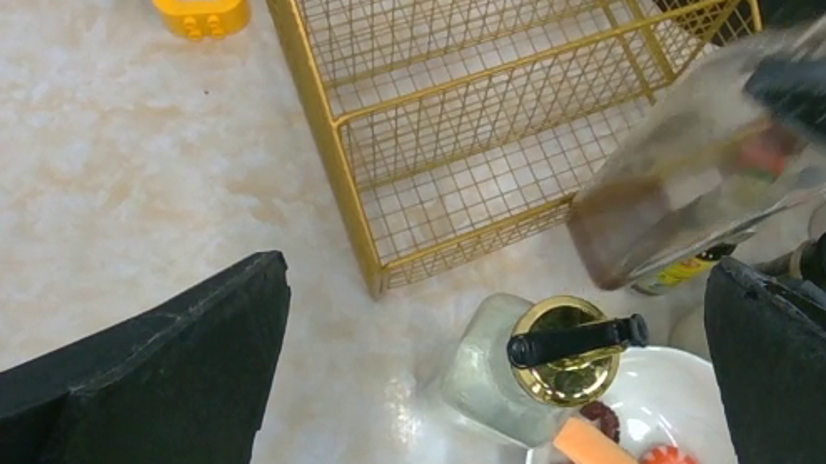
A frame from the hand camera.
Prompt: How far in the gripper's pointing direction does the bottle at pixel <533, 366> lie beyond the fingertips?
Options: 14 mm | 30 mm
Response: 14 mm

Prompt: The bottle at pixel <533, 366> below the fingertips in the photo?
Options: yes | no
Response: yes

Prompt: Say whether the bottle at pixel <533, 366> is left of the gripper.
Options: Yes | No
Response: No

